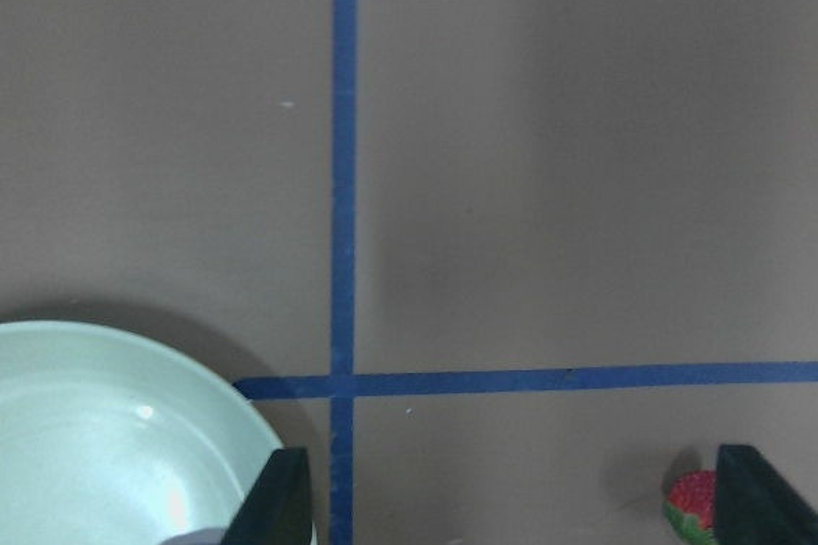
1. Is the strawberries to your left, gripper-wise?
Nope
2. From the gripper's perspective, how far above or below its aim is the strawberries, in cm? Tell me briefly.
Just 7.7 centimetres down.
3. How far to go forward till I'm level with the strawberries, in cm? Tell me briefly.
12.5 centimetres ahead.
